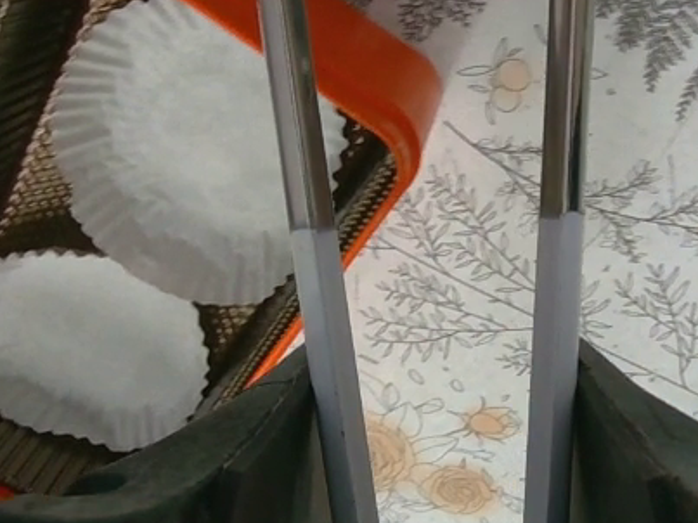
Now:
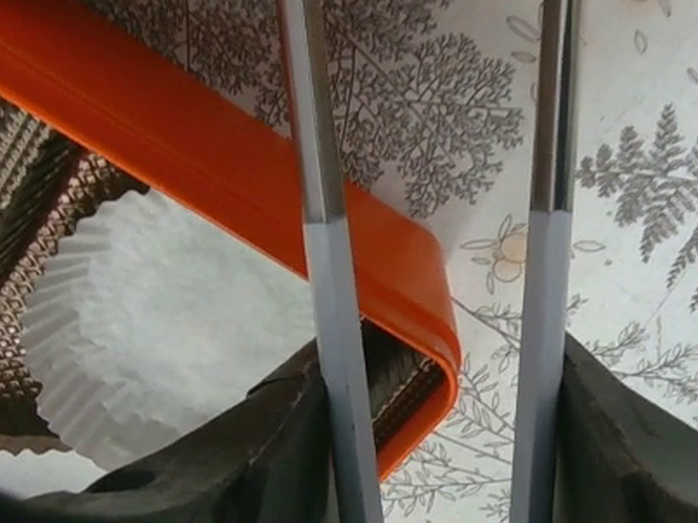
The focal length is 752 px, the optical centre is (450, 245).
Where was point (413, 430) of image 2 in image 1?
[373, 219]
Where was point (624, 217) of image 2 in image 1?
[625, 40]
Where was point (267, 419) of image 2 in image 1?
on the gripper
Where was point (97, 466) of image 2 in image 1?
[129, 273]
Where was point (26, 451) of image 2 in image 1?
[69, 253]
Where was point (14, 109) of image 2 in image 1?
out of view
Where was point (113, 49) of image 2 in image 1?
out of view
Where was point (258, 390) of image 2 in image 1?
on the gripper
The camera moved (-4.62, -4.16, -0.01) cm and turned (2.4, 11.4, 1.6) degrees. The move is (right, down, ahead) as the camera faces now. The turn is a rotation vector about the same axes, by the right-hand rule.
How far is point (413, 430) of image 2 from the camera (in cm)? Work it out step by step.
Match in image 1: (373, 219)
Lens distortion: small
Corrected for the turn = (373, 219) rotated by (-2.4, -11.4, -1.6) degrees = (216, 255)
Parallax in x = 216 - 413 = -197 px
Pixels from centre = 216 - 450 = -234 px
Depth = (focal length * move right - pixels from centre * move ahead) / parallax = (752 * (-4.62) - (-234) * (-0.01)) / (-197) = (-3474.24 - 2.34) / (-197) = -3476.58 / (-197) = 17.6 cm
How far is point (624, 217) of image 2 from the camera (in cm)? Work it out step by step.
Match in image 1: (625, 40)
Lens distortion: small
Corrected for the turn = (625, 40) rotated by (-2.4, -11.4, -1.6) degrees = (466, 76)
Parallax in x = 466 - 624 = -158 px
Pixels from centre = 466 - 450 = 16 px
Depth = (focal length * move right - pixels from centre * move ahead) / parallax = (752 * (-4.62) - 16 * (-0.01)) / (-158) = (-3474.24 - (-0.16)) / (-158) = -3474.08 / (-158) = 22.0 cm
